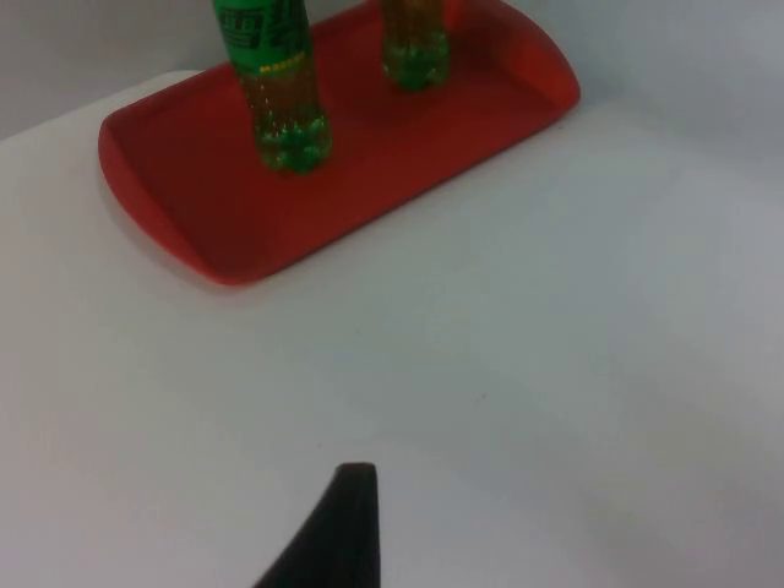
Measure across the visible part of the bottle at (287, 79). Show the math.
True size ~ 5.5 cm
Endpoints: (243, 90), (315, 73)
Apparent size = sqrt((315 - 243)**2 + (90 - 73)**2) = 74 px
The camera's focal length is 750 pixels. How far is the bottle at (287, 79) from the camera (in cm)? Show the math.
Distance = focal length * true size / apparent size = 750 * 5.5 / 74 = 55.7 cm
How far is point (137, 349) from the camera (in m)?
0.51
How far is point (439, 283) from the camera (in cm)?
52.6
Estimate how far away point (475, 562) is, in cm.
39.8
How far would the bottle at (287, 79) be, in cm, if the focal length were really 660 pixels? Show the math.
Distance = focal length * true size / apparent size = 660 * 5.5 / 74 = 49.1 cm
